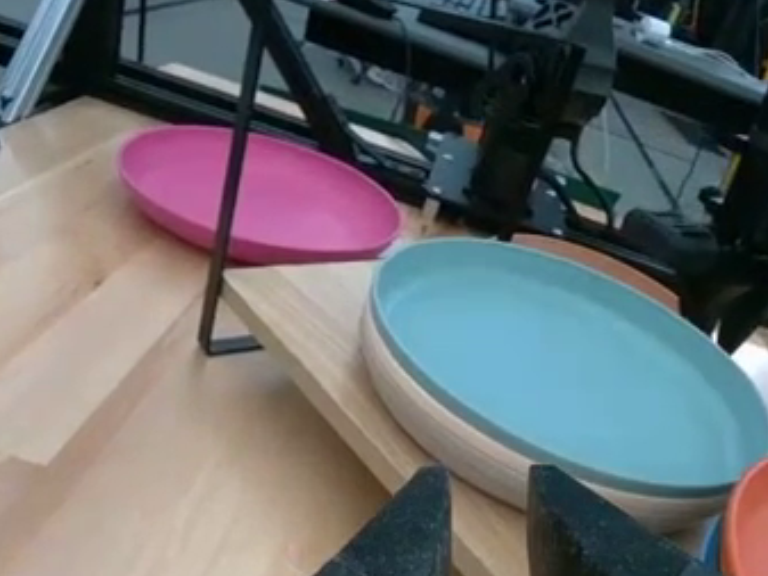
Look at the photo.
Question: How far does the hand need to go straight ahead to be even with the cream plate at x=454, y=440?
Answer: 14.4 centimetres

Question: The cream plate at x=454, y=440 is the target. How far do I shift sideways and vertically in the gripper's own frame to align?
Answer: 0.1 centimetres left / 6.3 centimetres down

